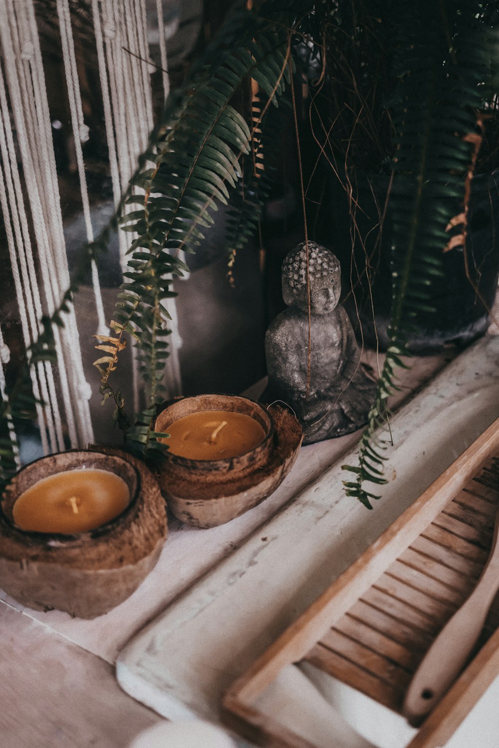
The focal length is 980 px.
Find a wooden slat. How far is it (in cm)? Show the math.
Location: (355, 676)
Edge pixels: (310, 651), (401, 702)
Apparent span = sqrt((401 - 310)^2 + (702 - 651)^2) = 104 px
True span: about 6.8 cm
Depth = focal length * true span / apparent span = 980 * 6.8 / 104 = 64.1 cm
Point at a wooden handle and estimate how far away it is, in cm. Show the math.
Location: (443, 660)
Edge pixels: (409, 722), (478, 602)
Apparent span = sqrt((478 - 409)^2 + (722 - 602)^2) = 138 px
True span: about 8.9 cm
Depth = focal length * true span / apparent span = 980 * 8.9 / 138 = 63.2 cm
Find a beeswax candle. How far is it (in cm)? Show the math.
Location: (72, 502)
Edge pixels: (12, 514), (127, 490)
Apparent span = sqrt((127 - 12)^2 + (514 - 490)^2) = 117 px
True span: about 8.4 cm
Depth = focal length * true span / apparent span = 980 * 8.4 / 117 = 70.4 cm
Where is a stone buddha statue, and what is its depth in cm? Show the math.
Location: (328, 351)
Edge pixels: (301, 245), (329, 438)
Apparent span = sqrt((329 - 301)^2 + (438 - 245)^2) = 195 px
True span: about 17.0 cm
Depth = focal length * true span / apparent span = 980 * 17.0 / 195 = 85.4 cm
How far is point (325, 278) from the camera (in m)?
0.806
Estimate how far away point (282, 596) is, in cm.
70.9
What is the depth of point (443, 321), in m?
0.952
